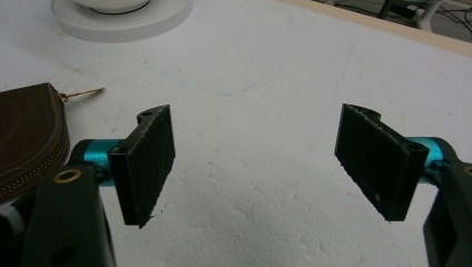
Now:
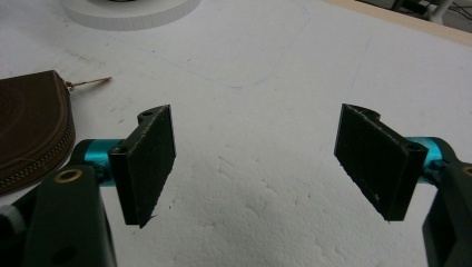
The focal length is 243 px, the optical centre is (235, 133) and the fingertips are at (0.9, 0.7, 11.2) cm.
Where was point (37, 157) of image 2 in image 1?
[33, 166]
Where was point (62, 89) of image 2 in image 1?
[57, 100]
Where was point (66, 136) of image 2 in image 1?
[60, 145]
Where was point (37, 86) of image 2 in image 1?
[32, 98]
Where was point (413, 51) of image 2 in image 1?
[395, 56]
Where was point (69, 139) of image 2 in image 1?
[64, 148]
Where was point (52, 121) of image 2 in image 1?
[48, 131]
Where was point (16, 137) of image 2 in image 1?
[13, 148]
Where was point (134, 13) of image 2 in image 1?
[126, 26]
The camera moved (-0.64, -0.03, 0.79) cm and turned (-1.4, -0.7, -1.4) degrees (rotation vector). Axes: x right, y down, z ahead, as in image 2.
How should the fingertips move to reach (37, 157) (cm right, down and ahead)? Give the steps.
Same point in image 1: (33, 166)
Lens distortion: small
Corrected for the turn = (33, 166) rotated by (1.4, 0.7, 1.4) degrees = (38, 155)
Parallax in y = 155 − 157 = -2 px, too small to triangulate
Depth ≈ 14.4 cm
Right of the camera ≈ -11.9 cm
Down from the camera ≈ 1.5 cm
Offset = (right, down, depth) − fingertips = (-11.9, 1.5, 14.4) − (0.9, 0.7, 11.2) = (-12.8, 0.8, 3.2) cm
Between the fingers? no
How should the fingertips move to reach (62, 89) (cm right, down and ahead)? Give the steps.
Same point in image 1: (57, 100)
Lens distortion: small
Corrected for the turn = (57, 100) rotated by (1.4, 0.7, 1.4) degrees = (62, 90)
Parallax in y = 90 − 89 = 1 px, too small to triangulate
Depth ≈ 17.7 cm
Right of the camera = (x − centre x) × depth ÷ focal length = (62 − 235) × 17.7 ÷ 243 = -12.6 cm
Down from the camera = (y − centre y) × depth ÷ focal length = (89 − 133) × 17.7 ÷ 243 = -3.2 cm
Offset = (right, down, depth) − fingertips = (-12.6, -3.2, 17.7) − (0.9, 0.7, 11.2) = (-13.5, -3.9, 6.5) cm
Between the fingers? no
